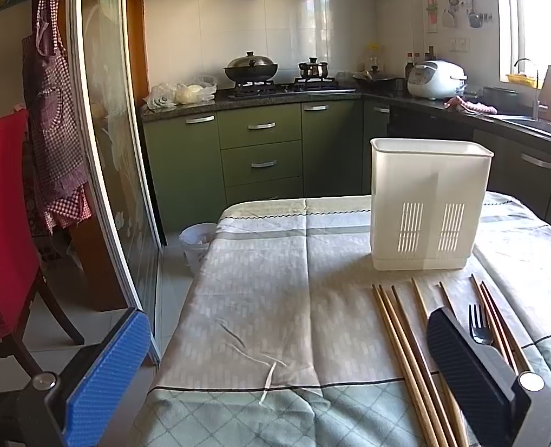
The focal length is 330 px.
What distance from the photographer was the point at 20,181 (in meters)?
0.872

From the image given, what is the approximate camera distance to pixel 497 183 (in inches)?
39.95

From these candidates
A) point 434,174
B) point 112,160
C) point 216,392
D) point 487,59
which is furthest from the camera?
point 487,59

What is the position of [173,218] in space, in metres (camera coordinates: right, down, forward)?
(-0.595, -0.028, 1.884)

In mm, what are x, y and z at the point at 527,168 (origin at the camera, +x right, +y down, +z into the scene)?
(832, -179, 859)

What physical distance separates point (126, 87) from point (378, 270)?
147.8 cm

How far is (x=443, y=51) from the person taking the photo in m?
1.711

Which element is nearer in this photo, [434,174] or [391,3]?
[434,174]

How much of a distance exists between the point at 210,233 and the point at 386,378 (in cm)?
152.5

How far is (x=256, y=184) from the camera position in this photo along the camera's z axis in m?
1.918

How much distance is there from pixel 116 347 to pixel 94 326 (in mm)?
1528

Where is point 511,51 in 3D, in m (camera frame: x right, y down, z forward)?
(1.287, -0.947, 1.306)

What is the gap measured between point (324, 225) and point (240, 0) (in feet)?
6.765

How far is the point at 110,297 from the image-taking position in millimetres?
1396

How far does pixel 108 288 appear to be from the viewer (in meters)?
1.369

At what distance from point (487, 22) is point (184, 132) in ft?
5.905

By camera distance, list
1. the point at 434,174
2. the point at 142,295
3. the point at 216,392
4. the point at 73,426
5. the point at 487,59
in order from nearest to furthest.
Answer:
the point at 73,426 → the point at 216,392 → the point at 434,174 → the point at 142,295 → the point at 487,59

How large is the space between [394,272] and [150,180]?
1.630 metres

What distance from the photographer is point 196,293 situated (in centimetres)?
39.4

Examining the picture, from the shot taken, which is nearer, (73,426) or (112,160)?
(73,426)

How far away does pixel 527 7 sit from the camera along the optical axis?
1103 mm

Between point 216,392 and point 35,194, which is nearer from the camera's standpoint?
point 216,392

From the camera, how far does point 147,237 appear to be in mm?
1519
